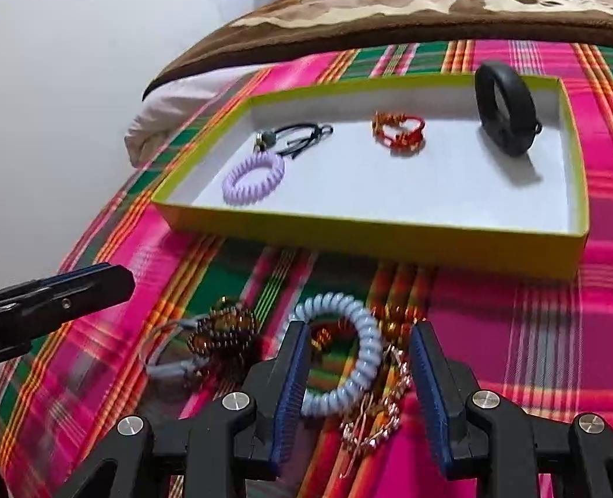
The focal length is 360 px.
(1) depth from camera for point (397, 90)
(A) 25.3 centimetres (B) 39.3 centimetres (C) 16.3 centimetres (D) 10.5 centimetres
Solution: (A) 25.3 centimetres
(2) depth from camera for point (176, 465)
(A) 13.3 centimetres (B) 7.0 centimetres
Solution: (B) 7.0 centimetres
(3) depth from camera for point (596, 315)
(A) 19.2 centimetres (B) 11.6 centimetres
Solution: (B) 11.6 centimetres
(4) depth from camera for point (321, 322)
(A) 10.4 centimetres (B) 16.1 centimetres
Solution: (B) 16.1 centimetres
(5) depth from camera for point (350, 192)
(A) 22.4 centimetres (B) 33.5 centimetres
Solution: (A) 22.4 centimetres
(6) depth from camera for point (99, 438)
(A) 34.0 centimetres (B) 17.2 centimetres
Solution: (B) 17.2 centimetres
